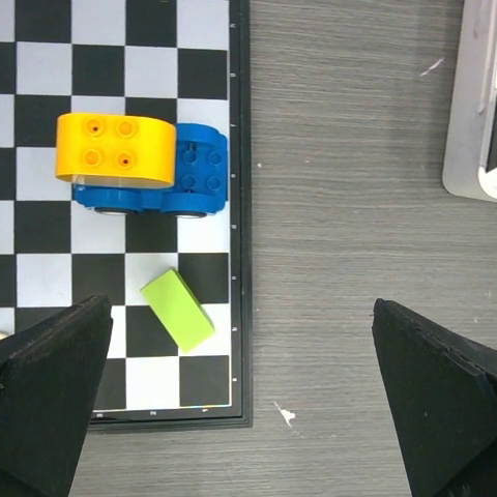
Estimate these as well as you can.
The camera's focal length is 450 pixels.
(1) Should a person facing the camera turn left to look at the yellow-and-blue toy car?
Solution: no
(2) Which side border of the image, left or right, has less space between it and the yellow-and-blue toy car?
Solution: left
